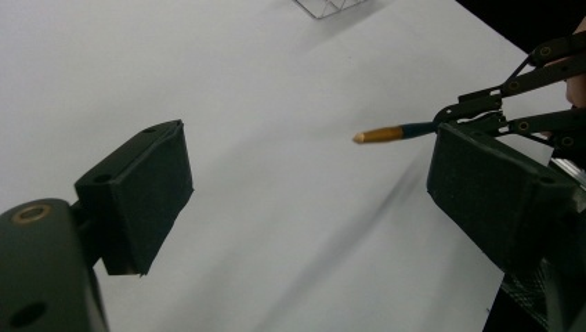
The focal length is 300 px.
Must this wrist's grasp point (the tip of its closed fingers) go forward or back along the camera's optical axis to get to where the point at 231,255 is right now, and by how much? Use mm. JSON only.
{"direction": "forward", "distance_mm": 78}

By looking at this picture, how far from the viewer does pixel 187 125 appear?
0.22 metres

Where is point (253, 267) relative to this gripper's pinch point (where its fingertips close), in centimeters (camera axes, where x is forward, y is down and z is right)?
(7.8, 6.7, -2.9)

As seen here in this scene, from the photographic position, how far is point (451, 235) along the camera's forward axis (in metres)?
0.24

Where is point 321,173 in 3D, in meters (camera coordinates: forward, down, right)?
(0.235, 0.006, 0.022)

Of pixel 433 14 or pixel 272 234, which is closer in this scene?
pixel 272 234

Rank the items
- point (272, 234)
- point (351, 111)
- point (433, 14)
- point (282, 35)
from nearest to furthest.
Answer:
point (272, 234)
point (351, 111)
point (282, 35)
point (433, 14)

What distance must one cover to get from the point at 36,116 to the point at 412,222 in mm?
275

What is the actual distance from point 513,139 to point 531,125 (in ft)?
0.64

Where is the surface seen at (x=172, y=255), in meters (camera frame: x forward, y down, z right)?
(0.175, 0.052, -0.071)

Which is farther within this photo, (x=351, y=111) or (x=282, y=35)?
(x=282, y=35)

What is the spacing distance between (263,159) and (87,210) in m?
0.16

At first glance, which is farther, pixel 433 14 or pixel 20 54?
pixel 433 14

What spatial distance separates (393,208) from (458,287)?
7.4 centimetres

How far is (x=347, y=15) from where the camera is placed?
35.4 centimetres

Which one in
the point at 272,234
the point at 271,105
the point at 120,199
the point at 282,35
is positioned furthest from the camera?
the point at 282,35

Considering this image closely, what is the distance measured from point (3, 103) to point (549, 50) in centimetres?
33.6

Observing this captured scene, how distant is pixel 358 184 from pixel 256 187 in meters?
0.08

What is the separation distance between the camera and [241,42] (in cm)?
28.0

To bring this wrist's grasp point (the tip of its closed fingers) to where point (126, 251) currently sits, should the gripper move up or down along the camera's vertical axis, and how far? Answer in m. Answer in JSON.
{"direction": "down", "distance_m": 0.025}

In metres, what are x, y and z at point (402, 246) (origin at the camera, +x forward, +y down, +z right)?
(0.226, 0.061, 0.083)

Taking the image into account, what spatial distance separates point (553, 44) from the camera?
174mm

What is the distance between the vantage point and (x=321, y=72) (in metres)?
0.29

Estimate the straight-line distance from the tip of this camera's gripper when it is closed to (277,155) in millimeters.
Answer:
124

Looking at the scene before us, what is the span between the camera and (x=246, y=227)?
197 millimetres

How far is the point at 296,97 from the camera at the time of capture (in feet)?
0.88

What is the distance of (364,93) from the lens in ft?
0.97
